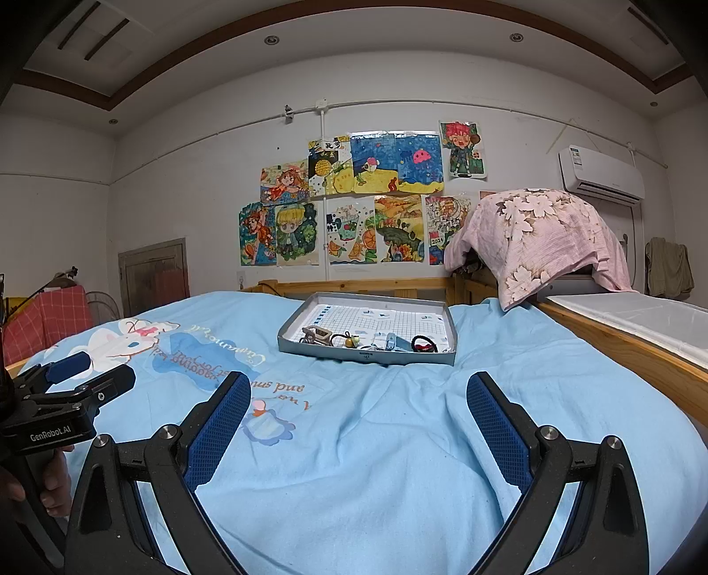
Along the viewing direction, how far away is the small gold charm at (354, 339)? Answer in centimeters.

Approximately 54.5 centimeters

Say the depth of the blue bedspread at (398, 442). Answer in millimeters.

Approximately 241 millimeters

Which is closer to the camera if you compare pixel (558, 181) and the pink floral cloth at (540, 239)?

The pink floral cloth at (540, 239)

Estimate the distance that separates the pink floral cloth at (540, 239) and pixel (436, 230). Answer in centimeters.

Approximately 82.5 centimeters

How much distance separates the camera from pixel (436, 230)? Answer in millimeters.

Approximately 1393 millimeters

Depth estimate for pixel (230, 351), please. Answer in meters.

Approximately 0.489 meters

